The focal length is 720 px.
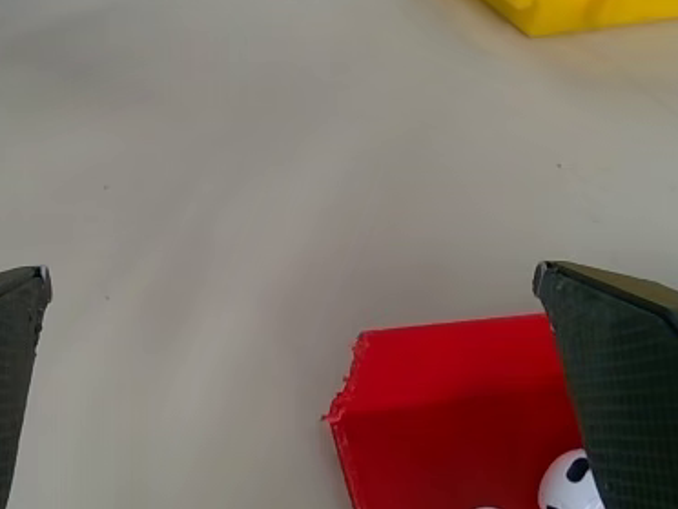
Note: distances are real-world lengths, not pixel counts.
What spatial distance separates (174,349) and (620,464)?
0.473ft

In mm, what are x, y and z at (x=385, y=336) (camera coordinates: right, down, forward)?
(11, 20, 182)

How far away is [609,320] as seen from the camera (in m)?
0.088

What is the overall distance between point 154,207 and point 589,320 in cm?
18.3

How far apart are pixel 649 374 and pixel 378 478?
119mm

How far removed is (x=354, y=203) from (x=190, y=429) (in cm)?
10.7

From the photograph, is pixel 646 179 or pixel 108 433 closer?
pixel 108 433

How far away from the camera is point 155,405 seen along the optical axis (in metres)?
0.192

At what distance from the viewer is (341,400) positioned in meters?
0.197

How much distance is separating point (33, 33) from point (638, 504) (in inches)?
12.68

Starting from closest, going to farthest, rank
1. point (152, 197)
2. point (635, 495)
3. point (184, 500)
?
1. point (635, 495)
2. point (184, 500)
3. point (152, 197)

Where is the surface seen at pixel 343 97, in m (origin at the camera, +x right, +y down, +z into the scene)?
(0.001, -0.068, 0.310)

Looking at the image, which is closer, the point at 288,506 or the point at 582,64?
the point at 288,506

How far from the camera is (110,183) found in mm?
253

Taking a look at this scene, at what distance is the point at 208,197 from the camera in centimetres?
25.4

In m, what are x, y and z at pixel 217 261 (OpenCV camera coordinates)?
(-0.040, 0.002, 0.232)

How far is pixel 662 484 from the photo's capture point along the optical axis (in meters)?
0.077

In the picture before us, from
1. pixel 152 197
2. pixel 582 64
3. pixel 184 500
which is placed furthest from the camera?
pixel 582 64

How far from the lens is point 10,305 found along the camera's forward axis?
83 millimetres

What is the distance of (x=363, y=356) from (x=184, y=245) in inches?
3.23

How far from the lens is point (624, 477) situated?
84mm

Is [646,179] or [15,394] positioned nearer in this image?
[15,394]

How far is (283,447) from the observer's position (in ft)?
0.616
